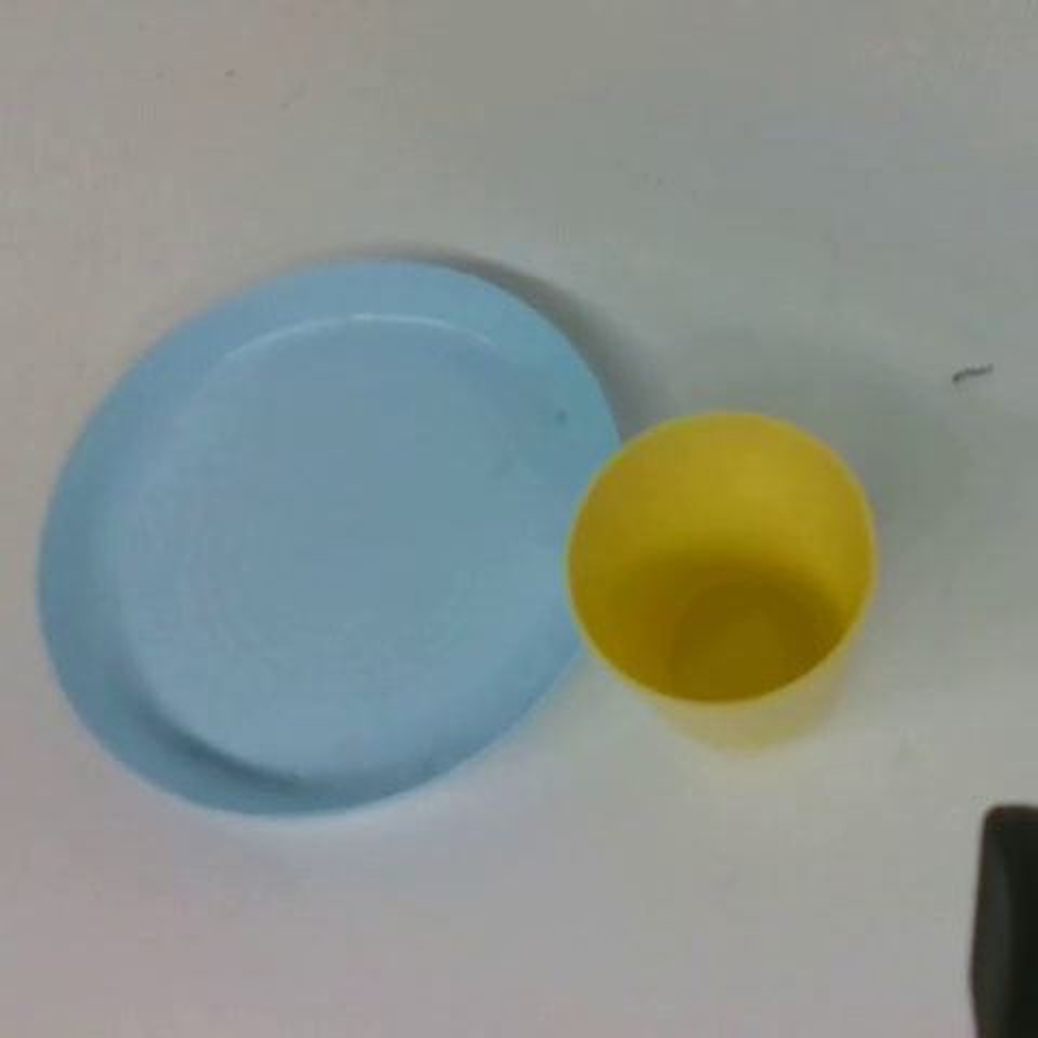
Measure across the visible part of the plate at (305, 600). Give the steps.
Actual span ≈ 20.1 cm
Edges: (266, 812), (374, 263)
Span in the image = sqrt((374 - 266)^2 + (812 - 263)^2) = 560 px
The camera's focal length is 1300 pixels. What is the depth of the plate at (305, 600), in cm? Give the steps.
Distance = focal length * actual span / span in the image = 1300 * 20.1 / 560 = 46.7 cm
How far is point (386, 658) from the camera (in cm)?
42.9
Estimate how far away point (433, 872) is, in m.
0.401
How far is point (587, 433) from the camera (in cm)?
45.1
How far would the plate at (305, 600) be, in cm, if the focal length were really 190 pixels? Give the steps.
Distance = focal length * actual span / span in the image = 190 * 20.1 / 560 = 6.8 cm
